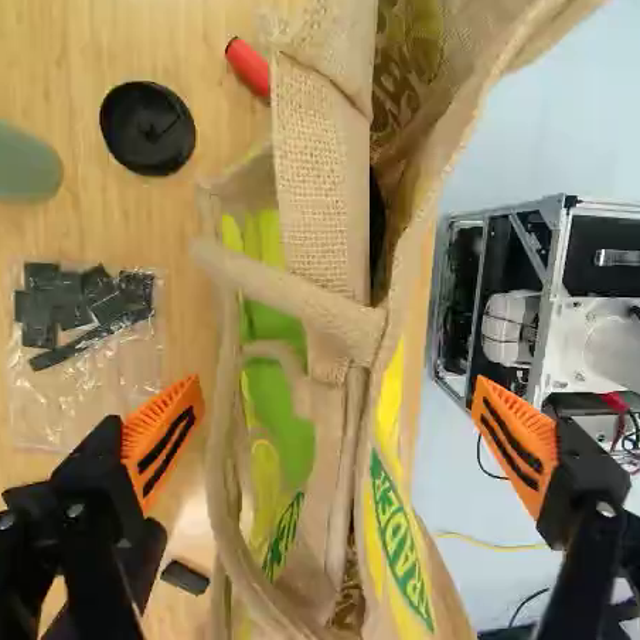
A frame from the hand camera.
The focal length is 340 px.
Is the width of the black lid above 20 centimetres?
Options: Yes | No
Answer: No
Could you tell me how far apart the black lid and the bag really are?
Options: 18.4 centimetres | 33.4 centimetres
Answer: 33.4 centimetres
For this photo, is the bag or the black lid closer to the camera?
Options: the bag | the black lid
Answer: the bag
